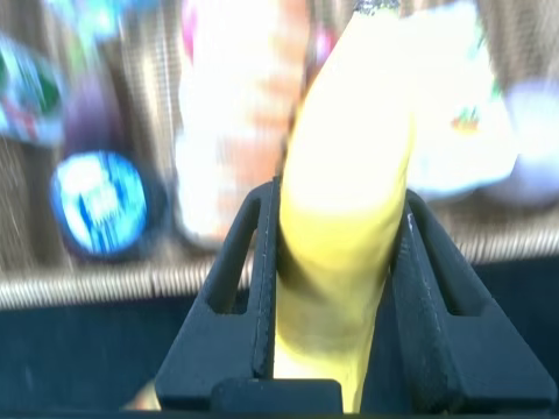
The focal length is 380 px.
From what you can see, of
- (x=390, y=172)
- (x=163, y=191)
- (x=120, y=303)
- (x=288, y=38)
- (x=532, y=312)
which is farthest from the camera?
(x=120, y=303)

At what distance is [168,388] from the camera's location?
0.218 feet

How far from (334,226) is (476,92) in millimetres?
133

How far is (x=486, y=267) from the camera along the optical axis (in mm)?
250

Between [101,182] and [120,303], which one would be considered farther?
[120,303]

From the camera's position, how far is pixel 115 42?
0.967 feet

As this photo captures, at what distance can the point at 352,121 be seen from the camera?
89 mm

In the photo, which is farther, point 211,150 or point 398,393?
point 398,393

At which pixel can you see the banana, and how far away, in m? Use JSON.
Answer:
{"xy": [347, 185], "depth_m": 0.092}

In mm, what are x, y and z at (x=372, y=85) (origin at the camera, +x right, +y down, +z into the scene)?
(22, -29, 88)

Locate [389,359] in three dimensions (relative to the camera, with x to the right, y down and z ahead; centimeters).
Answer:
(7.7, 10.5, 25.8)

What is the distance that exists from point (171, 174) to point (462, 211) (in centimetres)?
20.7

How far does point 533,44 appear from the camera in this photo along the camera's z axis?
248mm

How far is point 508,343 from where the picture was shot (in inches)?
2.79

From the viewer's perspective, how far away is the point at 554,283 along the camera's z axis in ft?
0.791

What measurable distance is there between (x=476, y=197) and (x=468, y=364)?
0.204 m

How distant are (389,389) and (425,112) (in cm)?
18.9

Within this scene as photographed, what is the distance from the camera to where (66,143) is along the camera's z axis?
25.1cm
